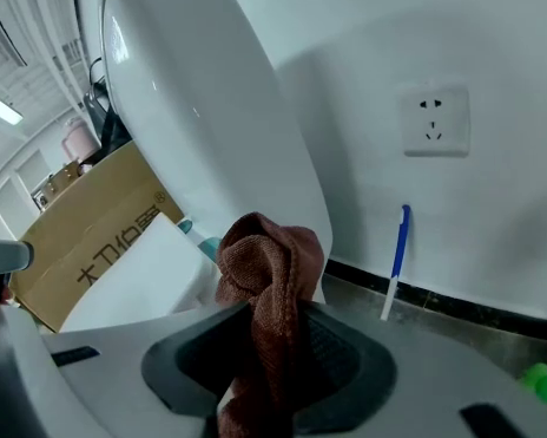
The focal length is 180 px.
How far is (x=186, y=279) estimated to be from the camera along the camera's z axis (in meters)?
0.14

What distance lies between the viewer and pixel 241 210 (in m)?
0.16

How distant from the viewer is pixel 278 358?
84 mm

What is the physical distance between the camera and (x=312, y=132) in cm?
27.9

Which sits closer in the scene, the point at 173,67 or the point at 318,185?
the point at 173,67

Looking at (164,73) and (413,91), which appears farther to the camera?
(413,91)

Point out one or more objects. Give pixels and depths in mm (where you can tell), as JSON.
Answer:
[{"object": "wall socket", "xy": [434, 121]}, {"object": "blue-and-white stick", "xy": [397, 259], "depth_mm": 262}, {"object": "brown cloth", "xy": [262, 270], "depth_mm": 107}]

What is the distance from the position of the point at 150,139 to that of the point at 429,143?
1.167 ft

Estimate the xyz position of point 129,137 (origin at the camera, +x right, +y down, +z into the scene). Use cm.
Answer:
(-42.1, -23.2, 40.4)

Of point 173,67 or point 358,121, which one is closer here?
point 173,67

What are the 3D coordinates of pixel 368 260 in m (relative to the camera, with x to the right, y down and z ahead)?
(0.227, 0.101, 0.396)

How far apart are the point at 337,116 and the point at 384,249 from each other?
0.28 m

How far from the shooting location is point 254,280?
108 mm

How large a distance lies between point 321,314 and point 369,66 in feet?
0.85

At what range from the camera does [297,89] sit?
240 mm

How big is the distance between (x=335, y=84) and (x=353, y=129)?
0.225 feet

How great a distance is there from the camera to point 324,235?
248 millimetres

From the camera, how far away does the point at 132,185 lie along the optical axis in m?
0.42
